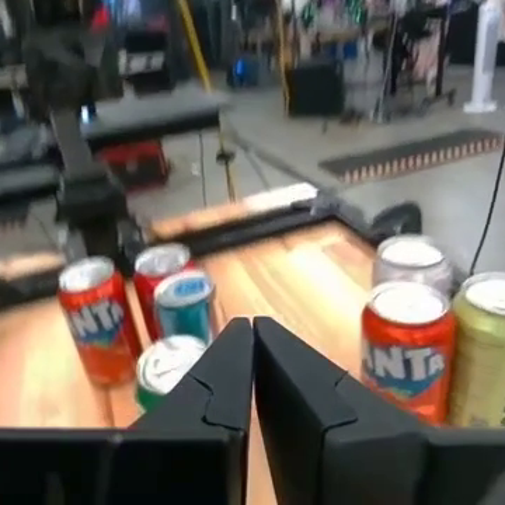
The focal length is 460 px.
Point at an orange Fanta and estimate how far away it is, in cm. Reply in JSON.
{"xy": [406, 368], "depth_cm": 31.7}
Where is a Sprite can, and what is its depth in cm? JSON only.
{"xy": [171, 368], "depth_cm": 30.0}
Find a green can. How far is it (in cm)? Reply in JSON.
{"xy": [498, 366], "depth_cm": 31.3}
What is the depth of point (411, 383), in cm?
32.2
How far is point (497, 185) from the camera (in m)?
2.580
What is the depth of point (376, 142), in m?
3.699
